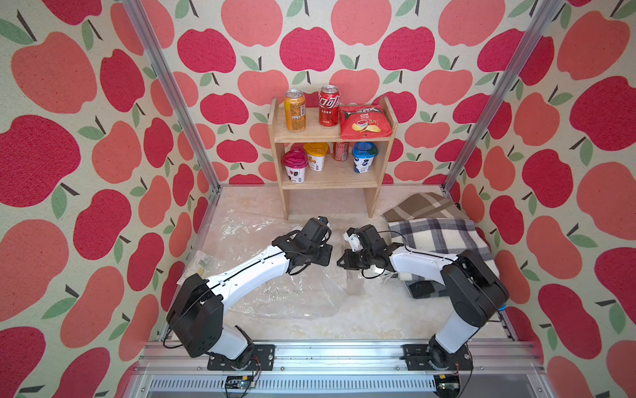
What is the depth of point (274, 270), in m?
0.544
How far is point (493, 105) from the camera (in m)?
0.920
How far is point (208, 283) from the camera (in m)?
0.455
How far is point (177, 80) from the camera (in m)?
0.878
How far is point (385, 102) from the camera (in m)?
0.819
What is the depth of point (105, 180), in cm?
62.1
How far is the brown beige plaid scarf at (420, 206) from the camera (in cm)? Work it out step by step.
Actual size ~ 29.9 cm
Edges: (386, 209), (455, 203)
Size in the image = sqrt((455 - 386)**2 + (209 - 203)**2) = 69 px
Focal length ~ 240 px
Depth = focal length * actual size / size in the image = 240 * 29.9 / 69 = 104.0 cm
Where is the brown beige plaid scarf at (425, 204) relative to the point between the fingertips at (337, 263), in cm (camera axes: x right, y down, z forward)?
41.3, -22.7, 18.6
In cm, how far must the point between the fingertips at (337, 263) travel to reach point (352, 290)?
11.1
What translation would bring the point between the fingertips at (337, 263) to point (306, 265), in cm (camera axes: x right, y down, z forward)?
-10.9, -3.6, -18.1
